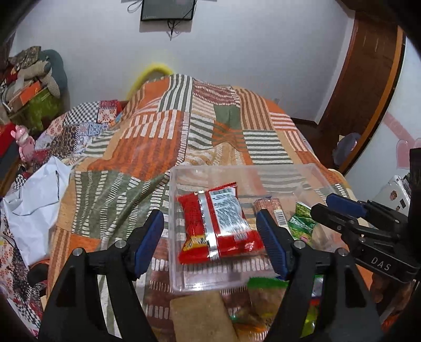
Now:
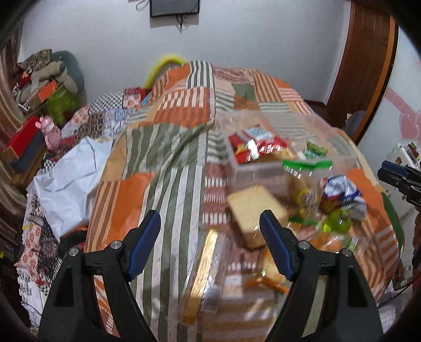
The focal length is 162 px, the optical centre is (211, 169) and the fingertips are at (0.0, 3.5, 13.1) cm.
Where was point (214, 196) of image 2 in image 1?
[162, 284]
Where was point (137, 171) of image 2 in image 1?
[81, 232]
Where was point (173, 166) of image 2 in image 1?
[118, 235]
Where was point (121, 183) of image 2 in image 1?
[71, 237]
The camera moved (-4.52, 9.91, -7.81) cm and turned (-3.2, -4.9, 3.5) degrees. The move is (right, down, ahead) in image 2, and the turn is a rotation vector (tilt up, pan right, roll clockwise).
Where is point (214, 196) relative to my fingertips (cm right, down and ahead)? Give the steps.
Same point in image 1: (162, 284)
Lens distortion: too large to triangulate
Estimated depth ≈ 25.5 cm
Right of the camera = (x - centre x) · depth / focal length = (214 - 211) · 25.5 / 162 = 0.5 cm
Down from the camera = (y - centre y) · depth / focal length = (196 - 169) · 25.5 / 162 = 4.2 cm
Offset = (right, down, depth) - fingertips = (0.5, 4.2, 25.5) - (0.0, 3.5, 13.1) = (0.5, 0.7, 12.4) cm
Between the fingers? no
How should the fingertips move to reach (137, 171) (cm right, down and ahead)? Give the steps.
Same point in image 1: (81, 232)
Lens distortion: too large to triangulate
Estimated depth ≈ 28.1 cm
Right of the camera ≈ -13.7 cm
Down from the camera ≈ 0.3 cm
Offset = (right, down, depth) - fingertips = (-13.7, 0.3, 28.1) - (0.0, 3.5, 13.1) = (-13.7, -3.2, 15.0) cm
Between the fingers? no
